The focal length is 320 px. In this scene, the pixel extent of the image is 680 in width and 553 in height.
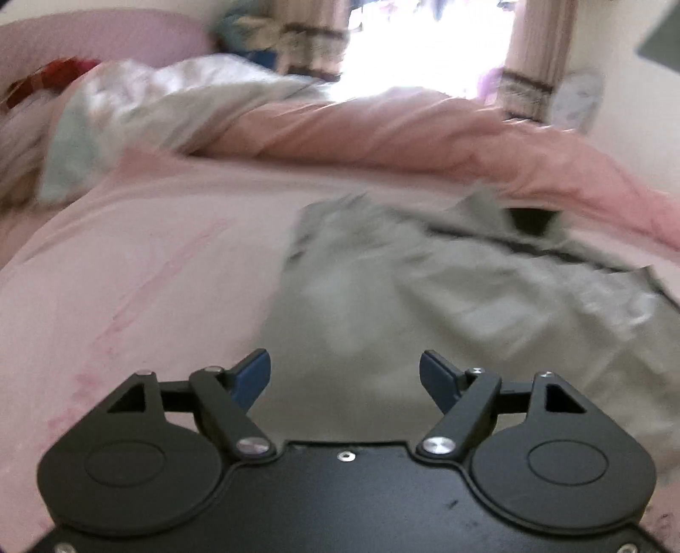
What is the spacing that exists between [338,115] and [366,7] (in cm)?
292.6

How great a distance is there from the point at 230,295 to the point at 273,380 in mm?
109

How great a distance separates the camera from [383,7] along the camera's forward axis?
86.74 inches

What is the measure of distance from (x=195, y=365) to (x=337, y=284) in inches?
4.91

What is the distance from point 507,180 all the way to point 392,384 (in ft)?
1.903

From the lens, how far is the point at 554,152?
63.4 cm

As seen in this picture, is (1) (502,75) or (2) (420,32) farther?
(2) (420,32)

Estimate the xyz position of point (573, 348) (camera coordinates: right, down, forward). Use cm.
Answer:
(16.4, 5.1, 18.2)

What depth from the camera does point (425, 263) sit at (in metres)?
0.305

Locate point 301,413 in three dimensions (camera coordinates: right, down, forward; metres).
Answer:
(-0.027, 0.079, 0.170)

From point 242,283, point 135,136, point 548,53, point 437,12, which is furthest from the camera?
point 437,12

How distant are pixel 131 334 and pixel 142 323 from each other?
0.56 inches

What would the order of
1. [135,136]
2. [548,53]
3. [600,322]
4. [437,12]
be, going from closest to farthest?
[600,322], [135,136], [548,53], [437,12]

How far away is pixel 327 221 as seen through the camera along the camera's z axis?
309 millimetres

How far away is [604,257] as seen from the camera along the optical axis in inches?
14.17

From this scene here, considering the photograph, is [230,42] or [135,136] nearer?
[135,136]

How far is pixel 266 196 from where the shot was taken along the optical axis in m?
0.414

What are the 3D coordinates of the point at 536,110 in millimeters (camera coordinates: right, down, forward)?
(1493, -1309, 1902)

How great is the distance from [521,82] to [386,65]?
1.334m

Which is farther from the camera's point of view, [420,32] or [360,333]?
[420,32]

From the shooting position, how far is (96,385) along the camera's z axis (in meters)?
0.165

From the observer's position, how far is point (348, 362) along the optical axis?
195 millimetres

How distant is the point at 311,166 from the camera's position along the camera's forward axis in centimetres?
55.7
